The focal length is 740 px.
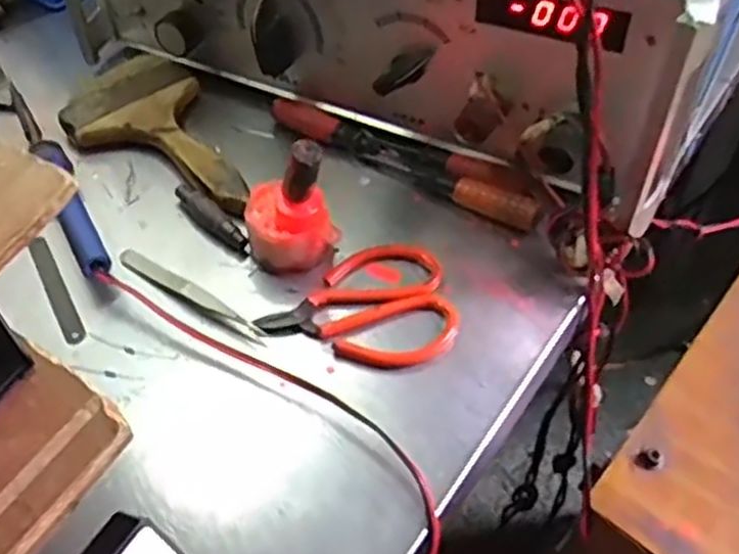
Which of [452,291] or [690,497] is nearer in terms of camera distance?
[452,291]

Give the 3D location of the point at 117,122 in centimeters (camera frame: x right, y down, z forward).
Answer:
(-17.8, -10.9, 50.3)

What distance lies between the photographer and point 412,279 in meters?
0.438

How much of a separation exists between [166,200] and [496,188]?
0.212m

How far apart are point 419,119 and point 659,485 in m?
0.267

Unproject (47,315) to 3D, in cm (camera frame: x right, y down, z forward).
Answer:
(-18.7, 2.3, 41.8)

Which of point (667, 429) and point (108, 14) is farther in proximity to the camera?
point (108, 14)

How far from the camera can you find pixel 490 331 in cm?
41.6

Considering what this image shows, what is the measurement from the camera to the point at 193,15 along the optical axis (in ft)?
1.716

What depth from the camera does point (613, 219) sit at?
1.364 feet

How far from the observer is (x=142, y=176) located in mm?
494

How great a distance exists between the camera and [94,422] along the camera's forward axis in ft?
1.194

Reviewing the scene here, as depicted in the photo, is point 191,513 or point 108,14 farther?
point 108,14

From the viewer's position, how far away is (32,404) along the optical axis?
37.2 centimetres

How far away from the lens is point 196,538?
13.22 inches

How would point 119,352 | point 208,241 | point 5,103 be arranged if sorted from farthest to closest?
point 5,103 > point 208,241 > point 119,352

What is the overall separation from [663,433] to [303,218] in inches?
10.60

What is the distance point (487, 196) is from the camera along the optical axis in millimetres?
452

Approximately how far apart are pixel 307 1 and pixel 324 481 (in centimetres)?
29.5

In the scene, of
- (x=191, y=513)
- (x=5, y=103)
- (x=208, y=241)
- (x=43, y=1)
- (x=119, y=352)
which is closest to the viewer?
(x=191, y=513)

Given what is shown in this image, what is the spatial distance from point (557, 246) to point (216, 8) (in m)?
0.286

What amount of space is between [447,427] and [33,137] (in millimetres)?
352

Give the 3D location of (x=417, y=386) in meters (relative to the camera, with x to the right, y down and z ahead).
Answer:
(0.024, 0.056, 0.391)
